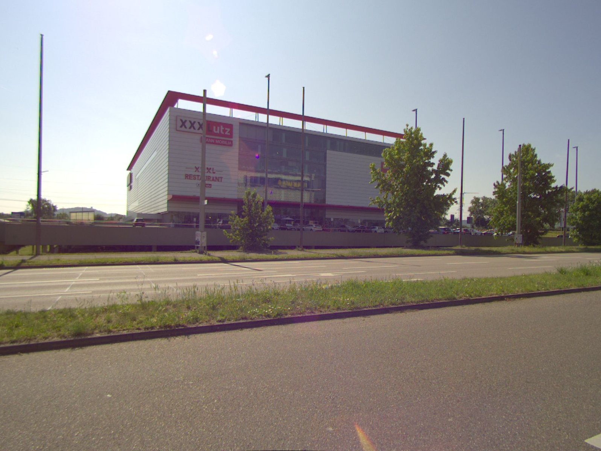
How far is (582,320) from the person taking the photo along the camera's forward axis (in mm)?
6108

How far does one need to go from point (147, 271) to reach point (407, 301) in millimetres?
10081

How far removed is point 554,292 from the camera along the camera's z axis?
8.31 m

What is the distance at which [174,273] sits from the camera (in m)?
12.2

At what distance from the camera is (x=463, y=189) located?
3422 centimetres

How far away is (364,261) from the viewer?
58.0 feet

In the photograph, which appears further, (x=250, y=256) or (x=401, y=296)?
(x=250, y=256)

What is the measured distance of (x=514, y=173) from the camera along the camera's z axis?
3904 centimetres

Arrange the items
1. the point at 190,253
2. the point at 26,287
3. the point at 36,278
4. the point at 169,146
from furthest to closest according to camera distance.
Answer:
the point at 169,146
the point at 190,253
the point at 36,278
the point at 26,287

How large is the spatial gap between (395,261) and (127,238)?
18759 millimetres

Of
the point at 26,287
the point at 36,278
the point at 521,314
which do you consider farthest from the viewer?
the point at 36,278

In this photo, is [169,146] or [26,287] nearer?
[26,287]

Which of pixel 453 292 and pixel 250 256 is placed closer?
pixel 453 292

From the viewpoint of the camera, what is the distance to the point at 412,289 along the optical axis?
733 cm

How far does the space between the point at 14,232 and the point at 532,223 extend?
142 ft

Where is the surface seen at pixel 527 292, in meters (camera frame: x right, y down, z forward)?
(4.86, 1.39, 8.12)

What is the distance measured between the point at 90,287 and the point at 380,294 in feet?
23.7

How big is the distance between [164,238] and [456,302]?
23.9m

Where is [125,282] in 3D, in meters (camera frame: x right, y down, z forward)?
(-4.79, 1.50, 9.92)

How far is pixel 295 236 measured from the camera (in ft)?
107

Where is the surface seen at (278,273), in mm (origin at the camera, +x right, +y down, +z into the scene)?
(-722, 1540, 12195)

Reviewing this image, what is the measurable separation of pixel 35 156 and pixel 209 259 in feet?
35.8

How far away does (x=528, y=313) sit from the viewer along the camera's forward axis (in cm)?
642
